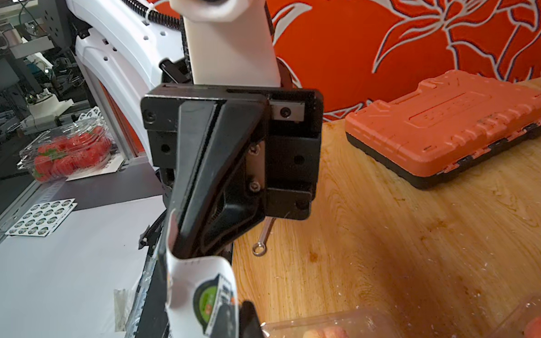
**Question:** hey which is further back, point column 348, row 31 or point column 271, row 293
**Answer:** point column 348, row 31

**Question:** Tell me which of point column 521, row 328 and point column 196, row 334 sits nearer to the lens.
**Answer:** point column 196, row 334

**Question:** Point column 316, row 104 to point column 196, row 334, how far? Use centimetres.
**Answer:** 11.7

**Question:** For the log: distance between point column 271, row 293 and point column 453, row 118? Use centimetres.
**Answer:** 38.9

**Question:** Which of the two, point column 316, row 104 or point column 457, row 82, is further from the camera?
**Answer:** point column 457, row 82

**Question:** what depth is point column 453, row 118 at
Use centimetres.
**Answer:** 52.6

